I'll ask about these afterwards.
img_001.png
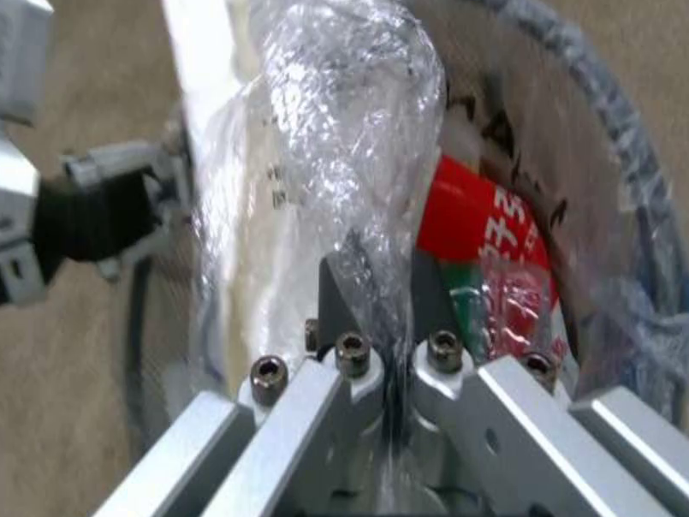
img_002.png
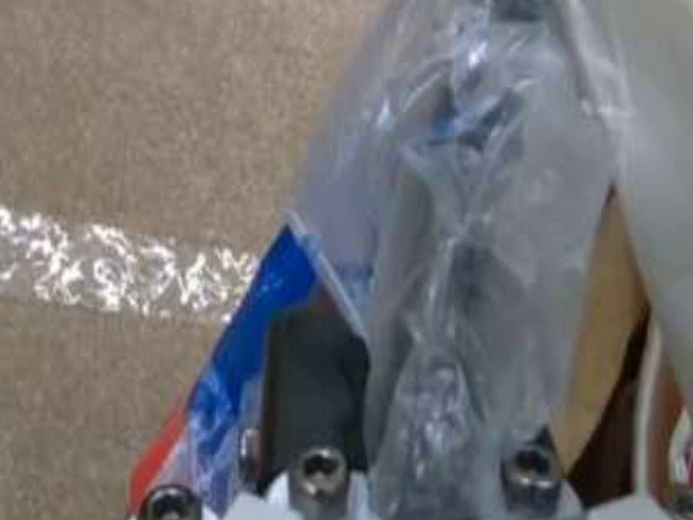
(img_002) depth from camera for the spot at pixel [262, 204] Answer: 51.2 centimetres
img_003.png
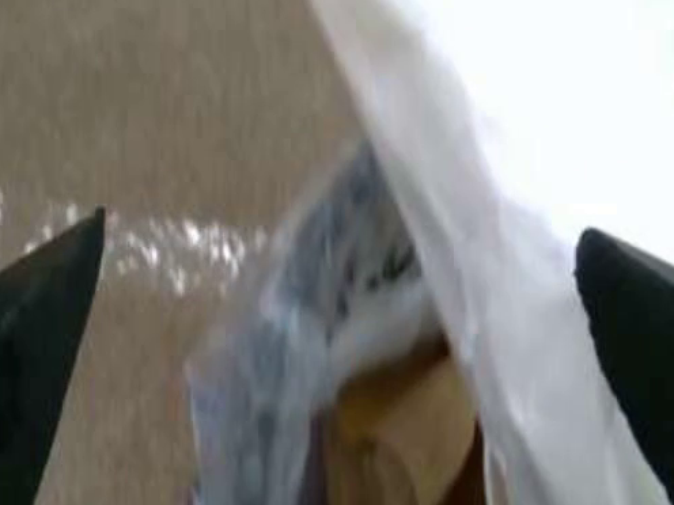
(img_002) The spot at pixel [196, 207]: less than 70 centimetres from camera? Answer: yep
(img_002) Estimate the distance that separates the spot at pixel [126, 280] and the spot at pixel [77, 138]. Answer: 8.0 centimetres
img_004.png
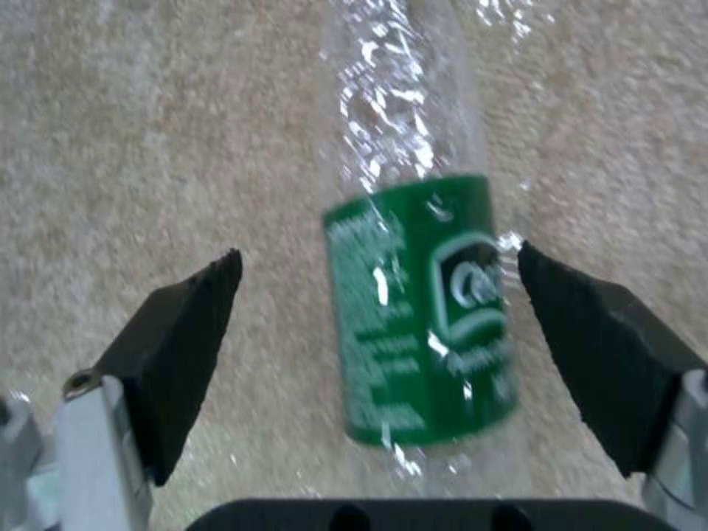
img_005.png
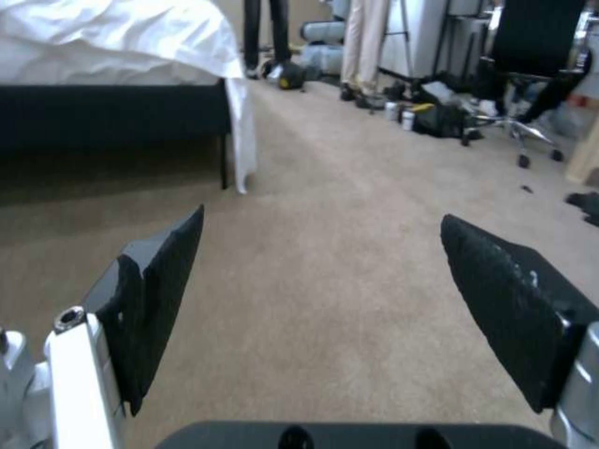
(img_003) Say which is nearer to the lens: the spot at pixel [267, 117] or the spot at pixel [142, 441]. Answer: the spot at pixel [142, 441]
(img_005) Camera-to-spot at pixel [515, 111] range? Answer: 209.5 centimetres
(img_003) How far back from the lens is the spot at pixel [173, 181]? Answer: 46.8 centimetres
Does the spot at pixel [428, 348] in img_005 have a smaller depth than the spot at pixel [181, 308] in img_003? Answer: nope
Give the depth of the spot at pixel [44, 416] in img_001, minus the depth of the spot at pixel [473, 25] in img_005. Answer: -285.8 centimetres
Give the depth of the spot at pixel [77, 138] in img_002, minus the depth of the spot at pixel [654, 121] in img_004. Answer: 30.6 centimetres
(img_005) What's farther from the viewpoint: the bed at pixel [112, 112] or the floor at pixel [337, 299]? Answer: the bed
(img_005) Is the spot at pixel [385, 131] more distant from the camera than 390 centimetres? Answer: nope
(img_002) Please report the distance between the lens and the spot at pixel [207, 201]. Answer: 49.3 centimetres
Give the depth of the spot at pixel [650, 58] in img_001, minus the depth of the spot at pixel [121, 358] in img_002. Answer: 14.7 centimetres
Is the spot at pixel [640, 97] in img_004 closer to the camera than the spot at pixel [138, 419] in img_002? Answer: yep
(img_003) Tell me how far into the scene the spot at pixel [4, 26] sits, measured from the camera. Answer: 46.7 centimetres
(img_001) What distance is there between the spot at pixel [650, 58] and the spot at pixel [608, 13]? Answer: 8.9 centimetres
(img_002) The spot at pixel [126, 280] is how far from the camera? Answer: 44.8 centimetres
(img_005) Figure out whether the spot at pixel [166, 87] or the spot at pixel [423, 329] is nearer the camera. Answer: the spot at pixel [423, 329]
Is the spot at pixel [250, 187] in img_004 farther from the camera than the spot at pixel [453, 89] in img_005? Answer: nope
